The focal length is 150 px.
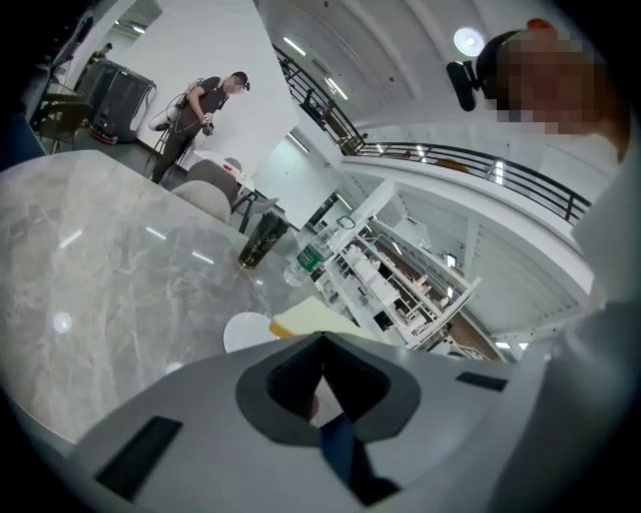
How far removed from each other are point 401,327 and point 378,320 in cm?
101.6

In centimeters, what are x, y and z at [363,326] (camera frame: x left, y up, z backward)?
(-56.6, -90.4, -183.8)

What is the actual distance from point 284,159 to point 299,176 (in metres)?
0.75

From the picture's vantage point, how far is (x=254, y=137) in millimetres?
2010

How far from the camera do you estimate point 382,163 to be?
2.68 m

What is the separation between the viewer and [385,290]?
5.708 ft

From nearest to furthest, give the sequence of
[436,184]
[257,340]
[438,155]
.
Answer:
[257,340] < [436,184] < [438,155]

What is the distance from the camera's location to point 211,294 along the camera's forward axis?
0.28m

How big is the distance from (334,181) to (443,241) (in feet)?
13.52

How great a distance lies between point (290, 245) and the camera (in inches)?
141.07

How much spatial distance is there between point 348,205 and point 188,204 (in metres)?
5.67

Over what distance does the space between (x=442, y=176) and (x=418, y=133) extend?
3.43m

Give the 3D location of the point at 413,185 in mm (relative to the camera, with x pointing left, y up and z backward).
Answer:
(-1477, 1136, -2036)

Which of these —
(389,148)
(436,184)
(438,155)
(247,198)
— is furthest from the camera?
(389,148)

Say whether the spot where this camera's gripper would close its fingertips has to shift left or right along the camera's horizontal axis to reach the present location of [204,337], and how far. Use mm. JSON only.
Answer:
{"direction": "left", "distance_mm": 206}

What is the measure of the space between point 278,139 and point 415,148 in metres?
3.07

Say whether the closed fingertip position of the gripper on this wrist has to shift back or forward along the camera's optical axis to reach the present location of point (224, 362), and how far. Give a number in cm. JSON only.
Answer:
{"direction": "back", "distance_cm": 5.2}

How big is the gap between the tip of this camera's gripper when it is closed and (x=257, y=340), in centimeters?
24.5

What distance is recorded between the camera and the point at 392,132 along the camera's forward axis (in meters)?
4.05

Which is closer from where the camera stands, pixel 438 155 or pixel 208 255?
pixel 208 255

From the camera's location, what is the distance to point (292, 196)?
5050 mm

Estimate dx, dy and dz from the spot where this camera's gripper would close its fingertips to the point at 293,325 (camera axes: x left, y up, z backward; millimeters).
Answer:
(39, -28, -60)

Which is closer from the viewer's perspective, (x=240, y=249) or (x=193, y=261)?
(x=193, y=261)

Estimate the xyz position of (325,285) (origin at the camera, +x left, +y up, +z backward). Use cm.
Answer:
(-10.3, -55.8, -299.5)

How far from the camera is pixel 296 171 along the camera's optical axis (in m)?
4.63

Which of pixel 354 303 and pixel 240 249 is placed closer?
pixel 240 249

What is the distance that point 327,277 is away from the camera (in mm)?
2967
